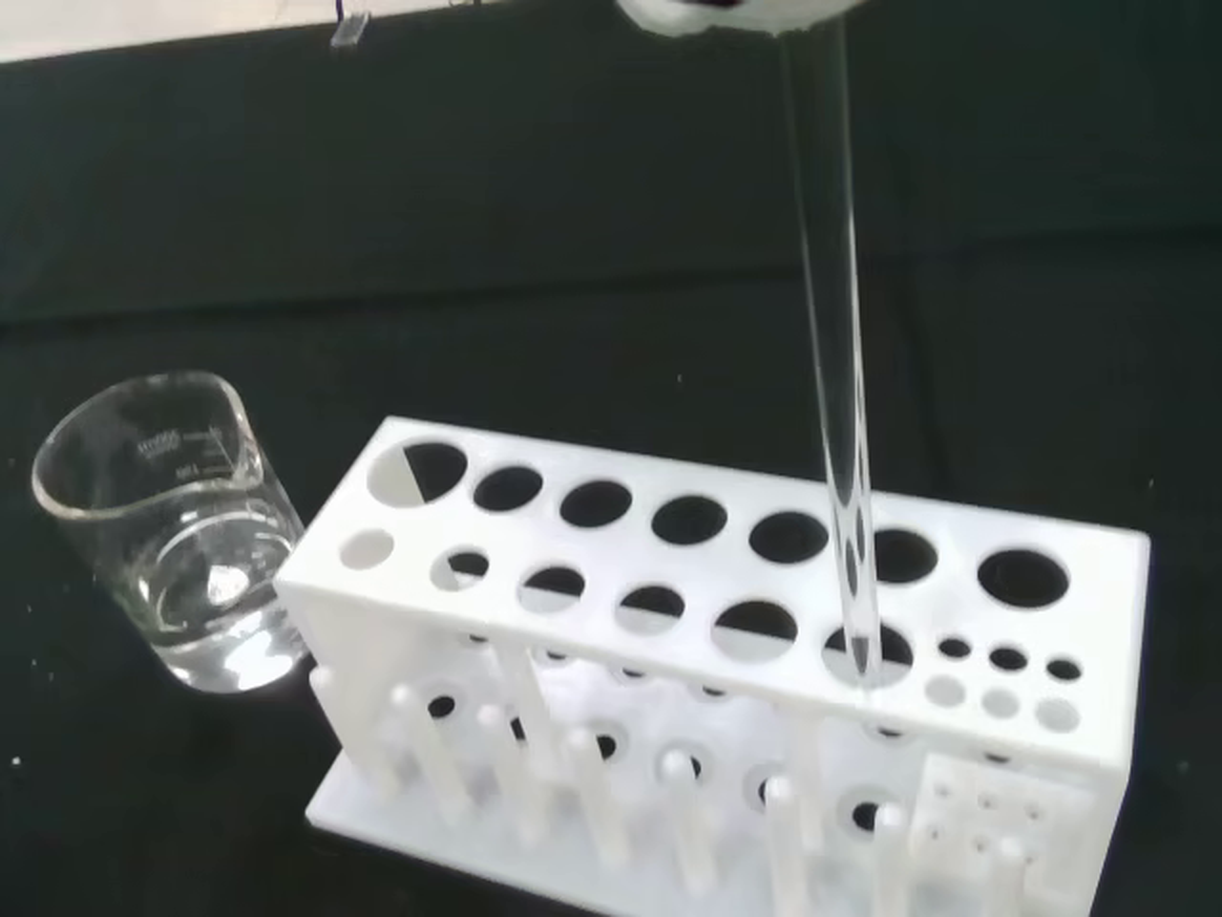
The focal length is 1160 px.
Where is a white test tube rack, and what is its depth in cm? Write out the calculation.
Position in the image: (617, 612)
Endpoints: (303, 635), (1128, 762)
Size in pixels = √((1128 - 303)² + (762 - 635)²) = 835 px
Real size ≈ 22.7 cm
Depth = focal length × real size / size in pixels = 1160 × 22.7 / 835 = 31.5 cm
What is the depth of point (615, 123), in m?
0.674
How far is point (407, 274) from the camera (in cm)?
59.5
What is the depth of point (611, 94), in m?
0.699
